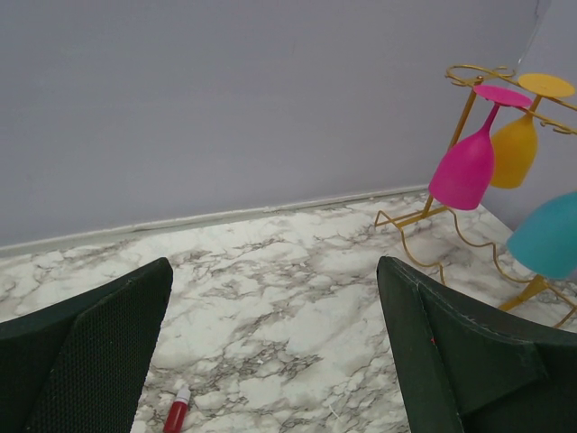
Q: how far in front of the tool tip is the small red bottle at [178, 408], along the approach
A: 1.9cm.
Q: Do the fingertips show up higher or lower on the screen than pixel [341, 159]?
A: Lower.
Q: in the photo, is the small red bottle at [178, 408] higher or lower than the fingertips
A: Lower.
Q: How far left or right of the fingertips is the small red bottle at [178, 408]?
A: 13.0cm left.
